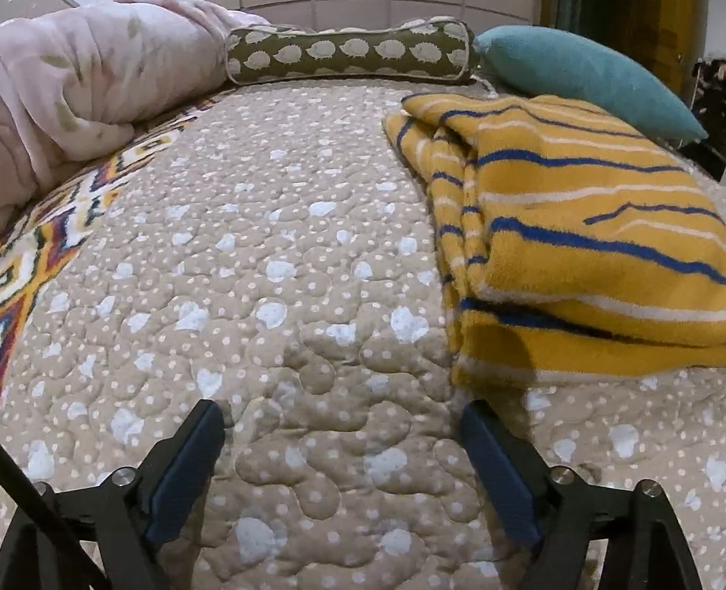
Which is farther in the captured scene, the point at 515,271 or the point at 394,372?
the point at 394,372

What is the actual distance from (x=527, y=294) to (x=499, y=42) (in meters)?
0.464

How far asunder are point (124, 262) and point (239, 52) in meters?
0.466

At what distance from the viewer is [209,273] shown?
0.519 feet

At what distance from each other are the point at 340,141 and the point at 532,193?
7.39 inches

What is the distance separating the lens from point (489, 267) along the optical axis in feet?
0.315

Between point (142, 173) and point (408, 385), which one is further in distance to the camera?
point (142, 173)

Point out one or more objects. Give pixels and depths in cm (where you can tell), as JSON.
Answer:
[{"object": "beige dotted quilt", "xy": [263, 283], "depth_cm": 15.3}, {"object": "spotted bolster", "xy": [352, 52], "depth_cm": 42.5}, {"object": "pink floral duvet", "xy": [10, 120]}]

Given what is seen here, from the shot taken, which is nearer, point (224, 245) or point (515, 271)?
point (515, 271)

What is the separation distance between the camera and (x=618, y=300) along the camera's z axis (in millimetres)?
94

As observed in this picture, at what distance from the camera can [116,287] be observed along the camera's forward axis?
15.0cm

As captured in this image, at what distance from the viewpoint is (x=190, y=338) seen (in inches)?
5.15

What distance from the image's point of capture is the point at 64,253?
18.0 centimetres

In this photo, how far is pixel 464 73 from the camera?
438mm

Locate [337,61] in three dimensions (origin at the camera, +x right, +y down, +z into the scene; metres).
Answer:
(-0.033, -0.357, 0.440)

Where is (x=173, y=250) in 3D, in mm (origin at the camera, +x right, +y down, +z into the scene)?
(-104, -25, 169)

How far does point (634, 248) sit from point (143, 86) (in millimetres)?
526

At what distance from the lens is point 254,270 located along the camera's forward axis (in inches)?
6.31
